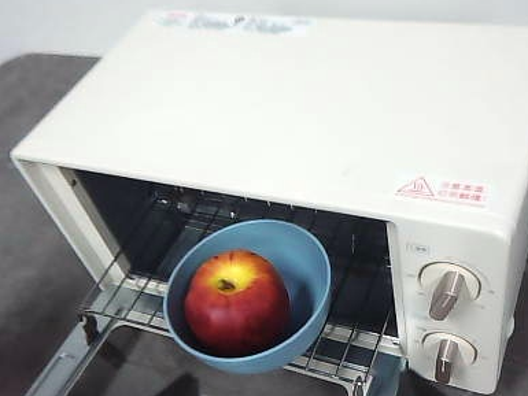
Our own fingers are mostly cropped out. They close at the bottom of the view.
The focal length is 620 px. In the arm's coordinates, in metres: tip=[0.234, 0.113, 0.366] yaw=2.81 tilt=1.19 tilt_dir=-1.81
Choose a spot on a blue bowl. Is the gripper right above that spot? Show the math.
Blue bowl: at (301, 259)
Going straight down, the gripper lands: below the picture
Gap right in the picture ≈ -0.041 m
Gap up in the picture ≈ 0.240 m
Picture right, in the arm's axes = (cos(yaw), sin(yaw)) = (cos(2.81), sin(2.81)) = (-0.946, 0.326)
Picture up, in the arm's axes = (-sin(yaw), cos(yaw)) = (-0.326, -0.946)
Move = gap right × picture right + gap up × picture up = -0.041 × (-0.946, 0.326) + 0.240 × (-0.326, -0.946) = (-0.039, -0.240) m
Goal = tip + move = (0.234, 0.113) + (-0.039, -0.240) = (0.195, -0.127) m
Length of the move = √((-0.039)² + (-0.240)²) = 0.243 m
Lined up (within 0.02 m)? 0.243 ≥ 0.02, so no
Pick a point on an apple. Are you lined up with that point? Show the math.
Apple: at (236, 306)
Going straight down, the gripper lands: below the picture
Gap right in the picture ≈ -0.079 m
Gap up in the picture ≈ 0.186 m
Picture right, in the arm's axes = (cos(yaw), sin(yaw)) = (cos(2.81), sin(2.81)) = (-0.946, 0.326)
Picture up, in the arm's axes = (-sin(yaw), cos(yaw)) = (-0.326, -0.946)
Move = gap right × picture right + gap up × picture up = -0.079 × (-0.946, 0.326) + 0.186 × (-0.326, -0.946) = (0.014, -0.202) m
Goal = tip + move = (0.234, 0.113) + (0.014, -0.202) = (0.248, -0.089) m
Length of the move = √(0.014² + (-0.202)²) = 0.202 m
Lined up (within 0.02 m)? 0.202 ≥ 0.02, so no
